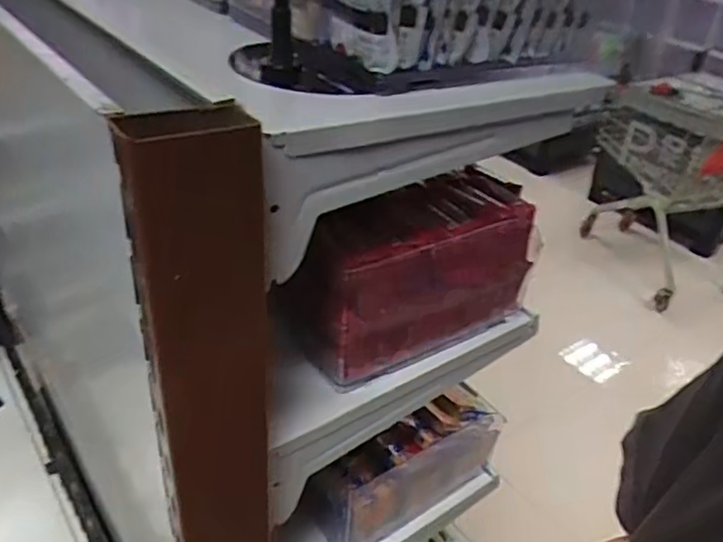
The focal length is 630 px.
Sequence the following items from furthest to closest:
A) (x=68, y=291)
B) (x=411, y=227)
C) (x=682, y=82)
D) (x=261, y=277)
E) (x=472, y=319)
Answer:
(x=682, y=82), (x=68, y=291), (x=472, y=319), (x=411, y=227), (x=261, y=277)

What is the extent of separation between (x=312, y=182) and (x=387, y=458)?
482 mm

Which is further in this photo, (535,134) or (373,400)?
(373,400)

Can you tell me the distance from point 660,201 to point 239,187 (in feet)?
7.37

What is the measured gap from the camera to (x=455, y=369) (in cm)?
71.9

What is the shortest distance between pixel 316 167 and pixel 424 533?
2.018 feet

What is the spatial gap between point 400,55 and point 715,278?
2.30m

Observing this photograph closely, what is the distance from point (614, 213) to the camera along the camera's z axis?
2.52 m

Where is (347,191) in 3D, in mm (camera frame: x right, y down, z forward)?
(-10, -62, 487)

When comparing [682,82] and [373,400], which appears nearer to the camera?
[373,400]

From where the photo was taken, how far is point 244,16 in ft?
2.18

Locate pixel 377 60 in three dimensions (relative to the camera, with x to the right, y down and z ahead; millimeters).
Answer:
(13, -170, 505)

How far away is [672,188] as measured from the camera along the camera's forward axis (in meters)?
2.29

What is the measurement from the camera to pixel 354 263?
57.1cm

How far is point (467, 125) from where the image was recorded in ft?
1.71

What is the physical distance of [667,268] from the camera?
7.806 feet

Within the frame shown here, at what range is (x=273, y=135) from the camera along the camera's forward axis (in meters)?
0.43

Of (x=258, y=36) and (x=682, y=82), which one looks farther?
(x=682, y=82)

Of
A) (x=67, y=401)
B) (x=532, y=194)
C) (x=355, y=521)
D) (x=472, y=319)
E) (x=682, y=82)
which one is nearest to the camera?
(x=472, y=319)

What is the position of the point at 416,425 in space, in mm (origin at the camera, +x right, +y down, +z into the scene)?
(74, 208, 840)

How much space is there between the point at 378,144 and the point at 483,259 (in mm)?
228

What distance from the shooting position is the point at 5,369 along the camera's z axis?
46.44 inches

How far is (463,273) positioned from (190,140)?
353mm
